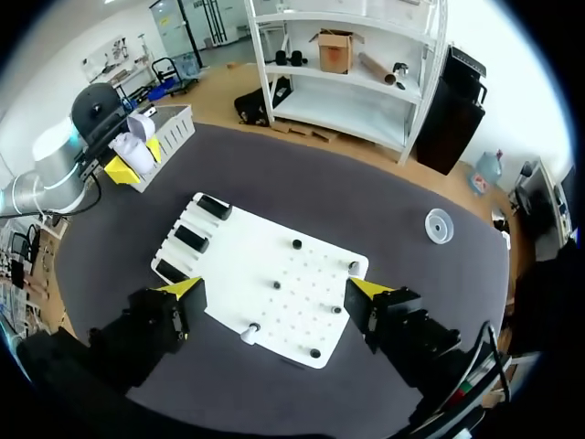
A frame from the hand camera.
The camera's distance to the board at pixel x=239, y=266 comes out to 25.1 centimetres.
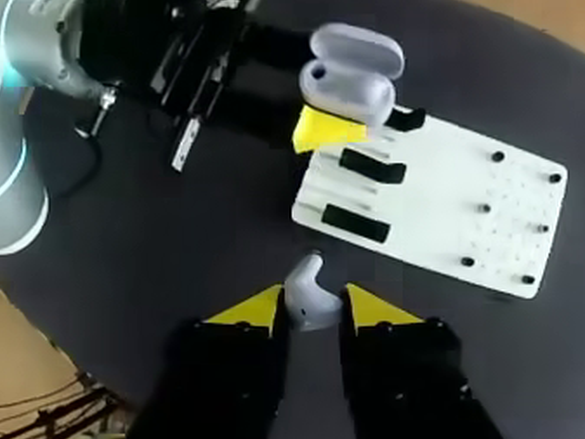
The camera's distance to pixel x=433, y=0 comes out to 38.2 centimetres.
